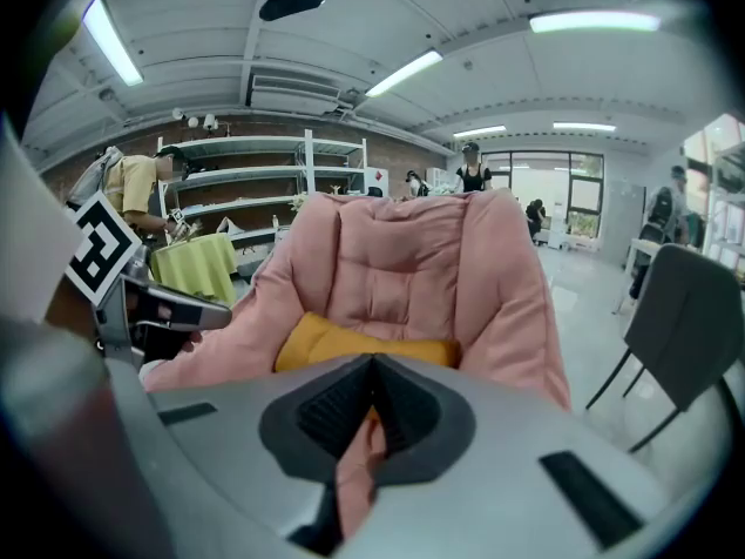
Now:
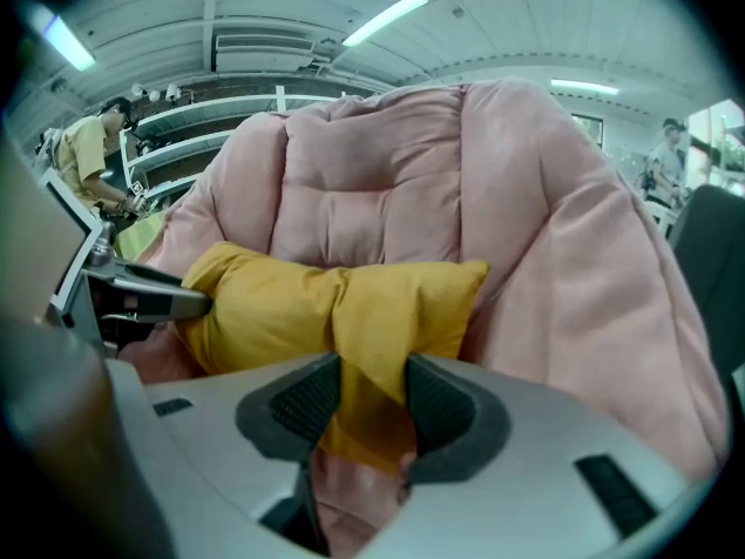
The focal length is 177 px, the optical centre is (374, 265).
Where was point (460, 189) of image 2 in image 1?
[457, 279]
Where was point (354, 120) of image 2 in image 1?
[393, 224]
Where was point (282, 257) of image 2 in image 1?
[340, 313]
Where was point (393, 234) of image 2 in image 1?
[415, 305]
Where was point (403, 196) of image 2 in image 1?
[422, 280]
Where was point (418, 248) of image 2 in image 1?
[429, 315]
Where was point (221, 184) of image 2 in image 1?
[297, 257]
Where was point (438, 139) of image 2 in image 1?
[446, 243]
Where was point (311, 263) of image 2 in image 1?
[359, 317]
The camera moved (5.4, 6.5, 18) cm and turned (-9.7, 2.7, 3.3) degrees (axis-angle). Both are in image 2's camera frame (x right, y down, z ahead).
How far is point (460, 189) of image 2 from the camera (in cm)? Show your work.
In image 1: (457, 279)
Lens distortion: too large to triangulate
Depth ≈ 23.6 cm
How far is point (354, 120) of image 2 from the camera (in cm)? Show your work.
In image 1: (393, 224)
Lens distortion: too large to triangulate
Depth ≈ 25.4 cm
